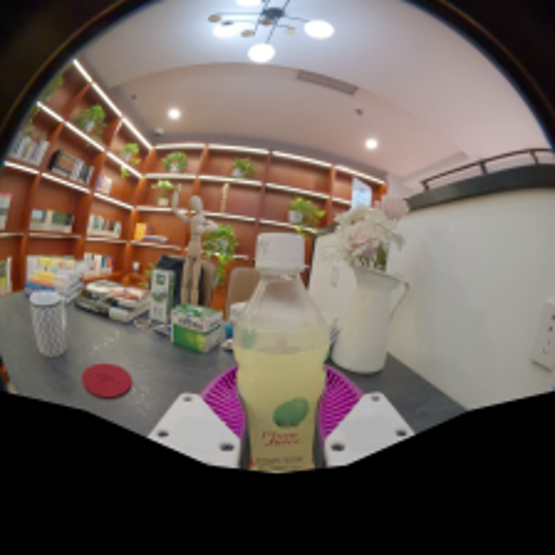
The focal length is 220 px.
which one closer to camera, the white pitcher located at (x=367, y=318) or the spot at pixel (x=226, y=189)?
Closer: the white pitcher located at (x=367, y=318)

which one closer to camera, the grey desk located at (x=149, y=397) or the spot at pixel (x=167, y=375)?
Closer: the grey desk located at (x=149, y=397)

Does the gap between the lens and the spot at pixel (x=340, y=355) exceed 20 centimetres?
yes

